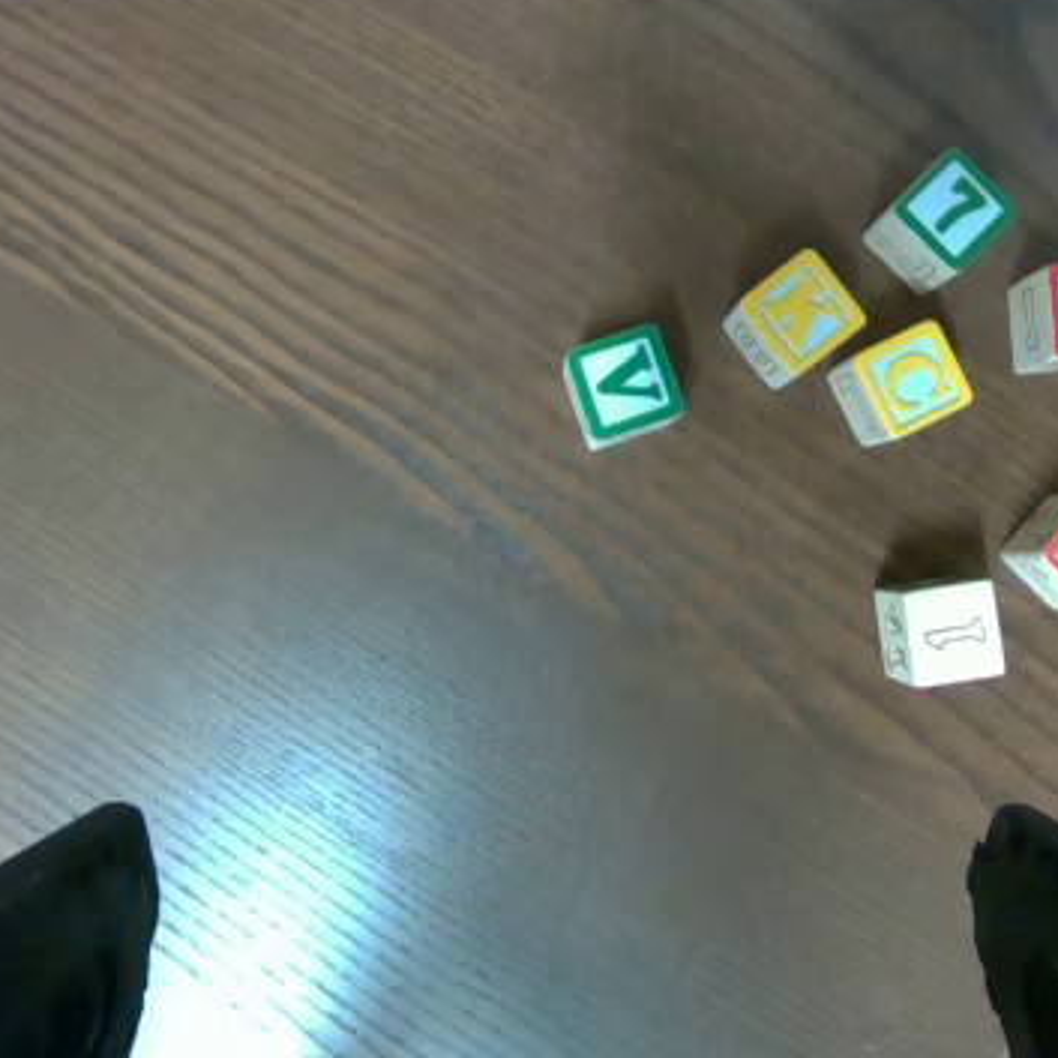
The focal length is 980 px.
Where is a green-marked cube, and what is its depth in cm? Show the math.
Position in the image: (624, 394)
Edge pixels: (573, 403), (672, 370)
Apparent size = √((672 - 573)² + (403 - 370)²) = 104 px
True size ≈ 3.3 cm
Distance = focal length · true size / apparent size = 980 · 3.3 / 104 = 31.1 cm
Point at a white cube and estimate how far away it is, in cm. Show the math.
Position in the image: (939, 618)
Edge pixels: (881, 642), (999, 625)
Apparent size = √((999 - 881)² + (642 - 625)²) = 119 px
True size ≈ 3.6 cm
Distance = focal length · true size / apparent size = 980 · 3.6 / 119 = 29.6 cm
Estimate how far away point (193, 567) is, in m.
0.330
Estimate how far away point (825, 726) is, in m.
0.333
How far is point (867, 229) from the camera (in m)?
0.336
